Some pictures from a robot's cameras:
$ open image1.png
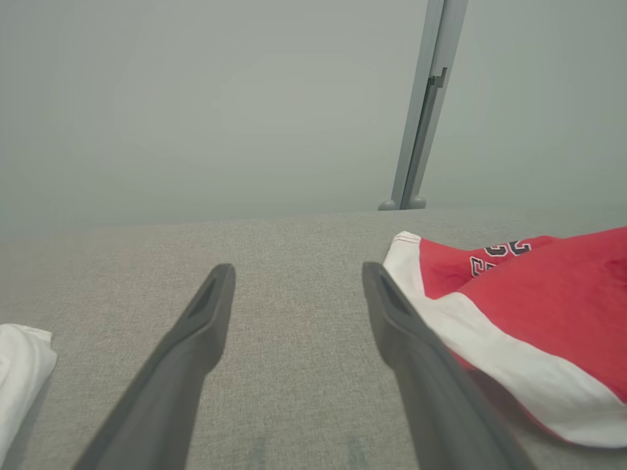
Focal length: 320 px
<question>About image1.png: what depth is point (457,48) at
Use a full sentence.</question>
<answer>The distance from the camera to point (457,48) is 0.592 metres.</answer>
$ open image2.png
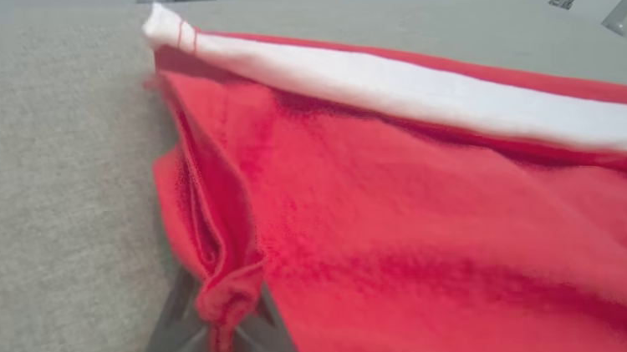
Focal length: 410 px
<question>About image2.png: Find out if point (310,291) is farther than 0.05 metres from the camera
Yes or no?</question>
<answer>yes</answer>
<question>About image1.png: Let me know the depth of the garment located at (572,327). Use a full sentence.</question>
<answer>The garment located at (572,327) is at a depth of 0.183 metres.</answer>
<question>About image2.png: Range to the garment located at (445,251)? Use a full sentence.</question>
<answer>The garment located at (445,251) appears at a camera distance of 0.119 metres.</answer>
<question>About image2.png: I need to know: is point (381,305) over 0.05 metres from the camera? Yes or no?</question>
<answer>yes</answer>
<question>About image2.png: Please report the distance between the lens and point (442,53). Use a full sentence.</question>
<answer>Point (442,53) appears at a camera distance of 0.286 metres.</answer>
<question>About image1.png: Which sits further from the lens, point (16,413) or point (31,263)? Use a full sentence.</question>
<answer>In terms of distance to the camera, between point (31,263) and point (16,413) the larger belongs to point (31,263).</answer>
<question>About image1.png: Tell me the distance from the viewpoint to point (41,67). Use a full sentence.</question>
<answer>The picture puts point (41,67) at a depth of 0.464 metres.</answer>
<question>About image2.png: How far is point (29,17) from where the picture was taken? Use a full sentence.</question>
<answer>From the lens, point (29,17) is about 0.174 metres away.</answer>
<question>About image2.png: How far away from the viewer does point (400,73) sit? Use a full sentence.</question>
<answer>In camera coordinates, point (400,73) has a depth of 0.167 metres.</answer>
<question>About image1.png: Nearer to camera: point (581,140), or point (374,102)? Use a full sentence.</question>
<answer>Between point (581,140) and point (374,102), the one that comes first in depth is point (374,102).</answer>
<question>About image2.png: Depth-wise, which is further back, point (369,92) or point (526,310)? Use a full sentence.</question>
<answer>Comparing how far point (369,92) and point (526,310) are from the camera, the farther is point (369,92).</answer>
